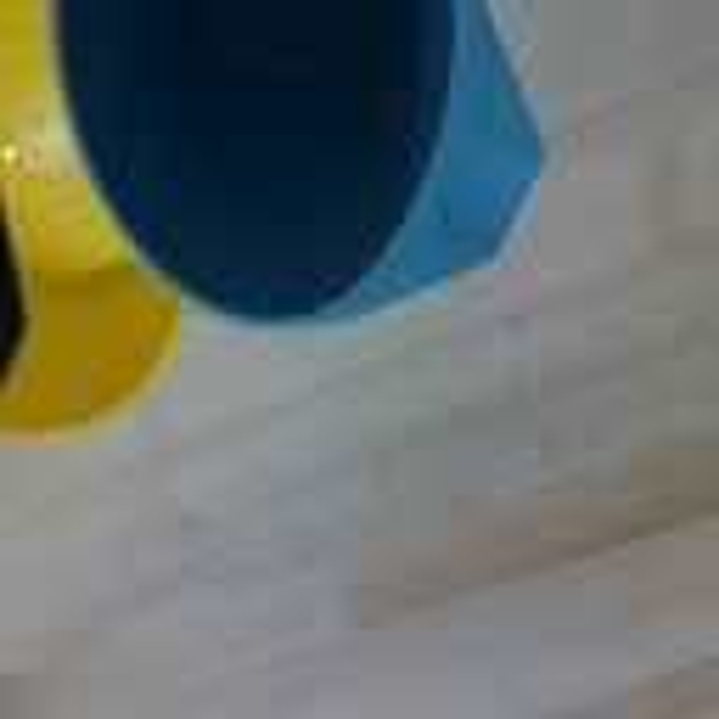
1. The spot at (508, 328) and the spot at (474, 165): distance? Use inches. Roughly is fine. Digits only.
5
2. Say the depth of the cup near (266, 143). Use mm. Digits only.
202
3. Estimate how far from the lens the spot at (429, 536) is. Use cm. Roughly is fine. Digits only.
31
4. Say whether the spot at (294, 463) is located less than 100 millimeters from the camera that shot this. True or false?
false
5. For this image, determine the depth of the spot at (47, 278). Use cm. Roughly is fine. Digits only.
25
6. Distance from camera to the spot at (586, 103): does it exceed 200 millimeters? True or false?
true
